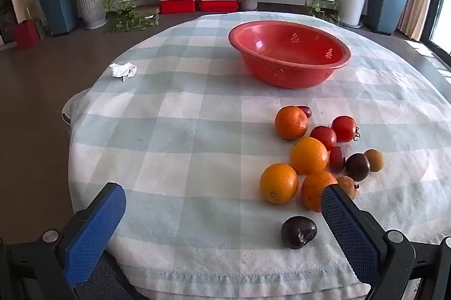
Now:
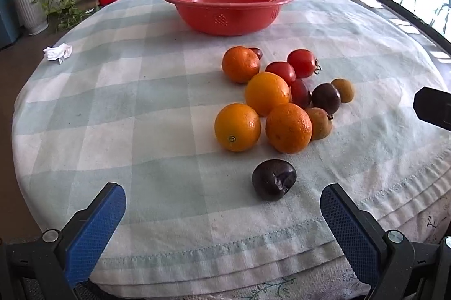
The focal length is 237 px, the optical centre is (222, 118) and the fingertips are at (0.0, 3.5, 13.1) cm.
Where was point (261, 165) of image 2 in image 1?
[291, 219]
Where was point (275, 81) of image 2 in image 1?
[316, 147]
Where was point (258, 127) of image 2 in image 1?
[295, 187]
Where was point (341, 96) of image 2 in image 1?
[371, 166]
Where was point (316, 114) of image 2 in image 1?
[345, 183]
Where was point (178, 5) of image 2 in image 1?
[243, 52]
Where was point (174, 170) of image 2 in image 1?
[219, 209]
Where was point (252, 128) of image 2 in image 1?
[290, 188]
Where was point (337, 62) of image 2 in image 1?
[376, 129]
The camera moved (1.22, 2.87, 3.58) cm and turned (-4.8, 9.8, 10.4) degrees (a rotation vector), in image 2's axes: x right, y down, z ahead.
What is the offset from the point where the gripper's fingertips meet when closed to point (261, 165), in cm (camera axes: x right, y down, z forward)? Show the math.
Same point in image 1: (291, 219)
Lens distortion: too large to triangulate
Depth by eye ≈ 15.8 cm
Right of the camera = (x - centre x) · depth / focal length = (261 - 222) · 15.8 / 237 = 2.6 cm
Down from the camera = (y - centre y) · depth / focal length = (165 - 118) · 15.8 / 237 = 3.1 cm
From the fingertips = (right, down, depth) - fingertips = (2.6, 3.1, 15.8) - (0.0, 3.5, 13.1) = (2.6, -0.4, 2.7) cm
If I closed now, would that point be between the fingertips? no
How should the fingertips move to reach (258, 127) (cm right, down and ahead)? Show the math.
Same point in image 1: (295, 187)
Lens distortion: too large to triangulate
Depth by eye ≈ 17.5 cm
Right of the camera = (x - centre x) · depth / focal length = (258 - 222) · 17.5 / 237 = 2.7 cm
Down from the camera = (y - centre y) · depth / focal length = (127 - 118) · 17.5 / 237 = 0.7 cm
From the fingertips = (right, down, depth) - fingertips = (2.7, 0.7, 17.5) - (0.0, 3.5, 13.1) = (2.7, -2.8, 4.4) cm
If I closed now, would that point be between the fingertips? no
